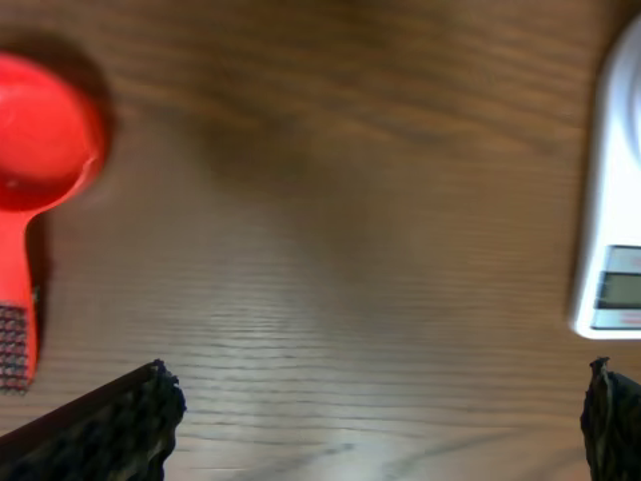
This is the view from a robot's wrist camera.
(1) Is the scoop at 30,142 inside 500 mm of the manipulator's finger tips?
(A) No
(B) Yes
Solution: B
